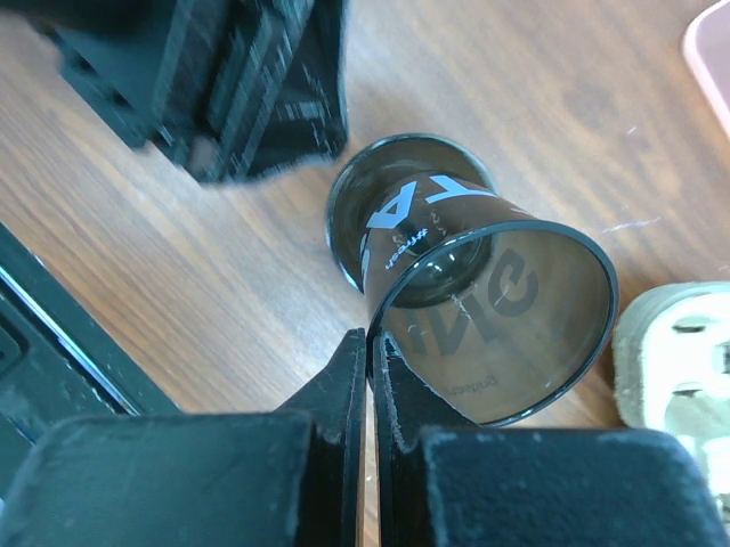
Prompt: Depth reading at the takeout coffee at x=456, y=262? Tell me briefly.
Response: Approximately 19.5 centimeters.

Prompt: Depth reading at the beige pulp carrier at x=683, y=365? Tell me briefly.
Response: Maybe 29.9 centimeters.

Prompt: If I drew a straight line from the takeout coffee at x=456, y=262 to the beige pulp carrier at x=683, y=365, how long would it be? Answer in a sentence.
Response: It comes to 21.2 centimeters.

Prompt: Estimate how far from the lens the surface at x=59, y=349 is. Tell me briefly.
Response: 33.0 centimeters or so.

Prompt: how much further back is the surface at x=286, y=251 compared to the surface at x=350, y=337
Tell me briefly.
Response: Around 19.3 centimeters deeper.

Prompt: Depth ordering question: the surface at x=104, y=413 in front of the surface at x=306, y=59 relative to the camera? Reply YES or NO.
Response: NO.

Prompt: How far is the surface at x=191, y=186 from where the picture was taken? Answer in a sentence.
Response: I'd say 31.8 centimeters.

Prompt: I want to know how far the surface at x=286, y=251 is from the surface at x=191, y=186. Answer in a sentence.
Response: My estimate is 8.2 centimeters.

